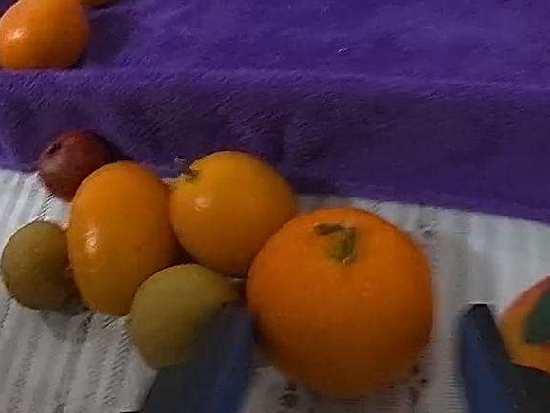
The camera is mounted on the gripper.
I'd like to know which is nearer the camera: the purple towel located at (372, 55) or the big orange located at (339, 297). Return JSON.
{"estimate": "big orange"}

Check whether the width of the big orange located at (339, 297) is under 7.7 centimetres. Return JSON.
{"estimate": true}

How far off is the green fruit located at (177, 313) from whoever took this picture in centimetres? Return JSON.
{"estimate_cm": 12.7}

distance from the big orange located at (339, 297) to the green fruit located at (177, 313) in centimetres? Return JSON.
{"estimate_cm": 4.0}

